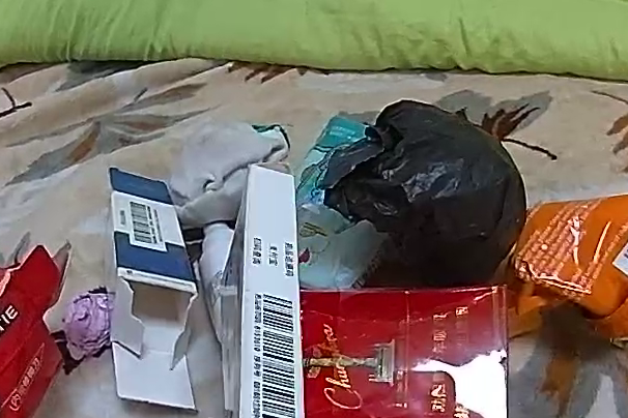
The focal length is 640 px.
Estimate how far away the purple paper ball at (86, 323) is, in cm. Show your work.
True size ≈ 3.3 cm
Endpoints: (84, 360), (88, 290)
Apparent size = √((88 - 84)² + (360 - 290)²) = 70 px
Depth = focal length × true size / apparent size = 640 × 3.3 / 70 = 30.2 cm
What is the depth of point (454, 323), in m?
0.213
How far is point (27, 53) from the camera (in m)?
0.581
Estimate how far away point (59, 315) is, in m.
0.305
